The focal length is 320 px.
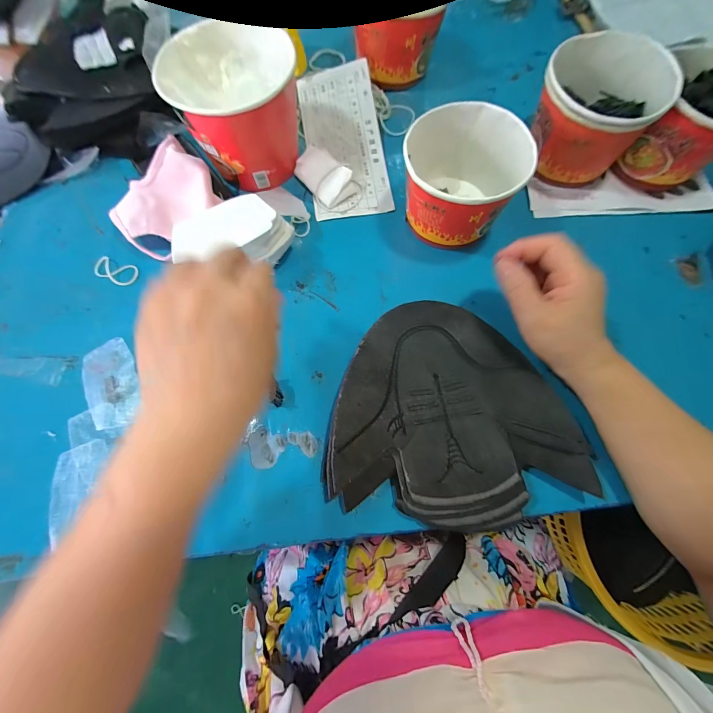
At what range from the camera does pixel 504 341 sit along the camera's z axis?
0.301 m

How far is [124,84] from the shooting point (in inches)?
15.28

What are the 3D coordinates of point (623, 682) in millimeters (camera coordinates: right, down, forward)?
(136, 166, 161)

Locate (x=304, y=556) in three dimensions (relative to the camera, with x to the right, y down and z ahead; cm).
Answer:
(-6.4, 24.5, 38.8)

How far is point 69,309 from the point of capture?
341mm

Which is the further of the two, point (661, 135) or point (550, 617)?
point (661, 135)

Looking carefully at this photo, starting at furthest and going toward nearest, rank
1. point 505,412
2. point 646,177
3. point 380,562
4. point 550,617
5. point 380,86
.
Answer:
point 380,86 → point 646,177 → point 380,562 → point 505,412 → point 550,617

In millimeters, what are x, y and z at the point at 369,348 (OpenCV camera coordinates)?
(12, -7, 297)

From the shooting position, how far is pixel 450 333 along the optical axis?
30.2cm

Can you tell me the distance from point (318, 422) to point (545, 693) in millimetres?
223

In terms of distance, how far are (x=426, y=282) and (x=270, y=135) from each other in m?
0.229

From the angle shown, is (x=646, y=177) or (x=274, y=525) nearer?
(x=274, y=525)

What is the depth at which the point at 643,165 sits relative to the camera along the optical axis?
1.165 feet

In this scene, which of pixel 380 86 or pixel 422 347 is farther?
pixel 380 86

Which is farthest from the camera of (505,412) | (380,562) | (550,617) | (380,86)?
(380,86)

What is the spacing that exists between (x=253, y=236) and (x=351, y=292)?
11.1 cm

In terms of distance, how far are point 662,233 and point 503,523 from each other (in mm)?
376

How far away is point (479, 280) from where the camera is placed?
0.340 meters

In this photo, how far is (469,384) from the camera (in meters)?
0.281

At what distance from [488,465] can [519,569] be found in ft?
0.573

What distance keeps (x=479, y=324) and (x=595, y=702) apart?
0.253m

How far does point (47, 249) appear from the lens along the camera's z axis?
365 millimetres

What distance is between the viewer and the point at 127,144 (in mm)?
389
